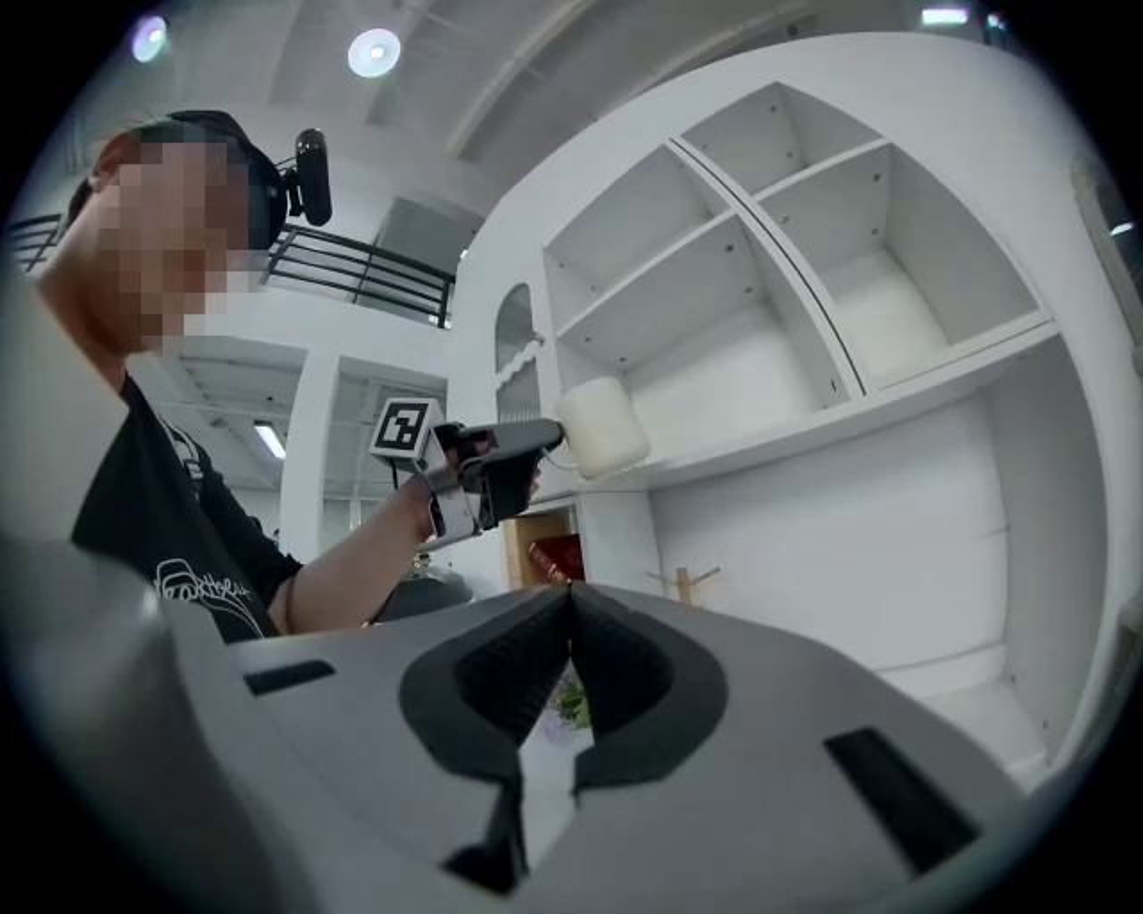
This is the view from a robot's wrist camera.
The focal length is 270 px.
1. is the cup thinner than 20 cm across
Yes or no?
yes
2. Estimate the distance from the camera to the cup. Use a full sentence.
Along the camera's viewing axis, the cup is 28.3 cm out.
